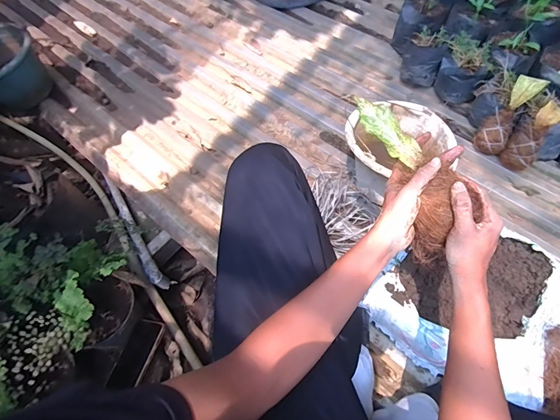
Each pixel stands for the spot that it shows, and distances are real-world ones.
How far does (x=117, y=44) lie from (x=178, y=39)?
21.4 centimetres

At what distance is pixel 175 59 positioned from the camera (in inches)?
48.95

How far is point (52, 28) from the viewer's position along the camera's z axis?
4.387 ft

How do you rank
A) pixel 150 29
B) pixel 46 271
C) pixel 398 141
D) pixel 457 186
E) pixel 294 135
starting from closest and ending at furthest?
pixel 457 186
pixel 398 141
pixel 46 271
pixel 294 135
pixel 150 29

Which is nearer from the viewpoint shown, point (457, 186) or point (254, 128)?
point (457, 186)

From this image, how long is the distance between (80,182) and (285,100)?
661 mm

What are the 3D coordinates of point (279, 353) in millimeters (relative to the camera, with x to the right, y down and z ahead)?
(1, 171, 419)

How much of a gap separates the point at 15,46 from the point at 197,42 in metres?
0.529

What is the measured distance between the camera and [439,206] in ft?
1.436

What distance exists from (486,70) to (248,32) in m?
0.816

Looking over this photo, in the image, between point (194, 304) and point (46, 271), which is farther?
point (194, 304)

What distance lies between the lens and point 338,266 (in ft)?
1.509

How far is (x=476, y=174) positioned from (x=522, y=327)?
15.62 inches

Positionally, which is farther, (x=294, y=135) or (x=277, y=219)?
(x=294, y=135)

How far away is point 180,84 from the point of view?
3.895ft

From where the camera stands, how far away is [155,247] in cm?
90.0

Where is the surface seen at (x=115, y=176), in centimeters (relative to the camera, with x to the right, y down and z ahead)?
(-45.0, -9.3, 101.0)

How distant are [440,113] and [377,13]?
55.0cm

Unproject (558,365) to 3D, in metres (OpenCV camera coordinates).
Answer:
(0.475, 0.265, 0.553)

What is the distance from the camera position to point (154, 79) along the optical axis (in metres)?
1.209

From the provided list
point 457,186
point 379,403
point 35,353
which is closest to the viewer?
point 457,186

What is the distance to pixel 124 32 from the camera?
133.3 centimetres

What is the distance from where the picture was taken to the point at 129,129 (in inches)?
43.67
